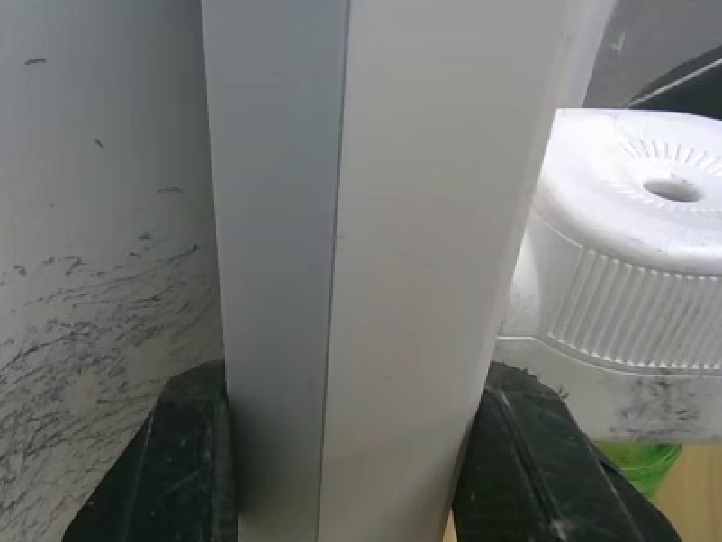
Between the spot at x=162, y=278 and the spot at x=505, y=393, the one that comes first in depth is the spot at x=505, y=393.
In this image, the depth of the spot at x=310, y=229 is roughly 66 mm.
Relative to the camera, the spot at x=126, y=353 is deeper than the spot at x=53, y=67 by 31 mm.
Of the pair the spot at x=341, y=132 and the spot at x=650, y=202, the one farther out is the spot at x=650, y=202.
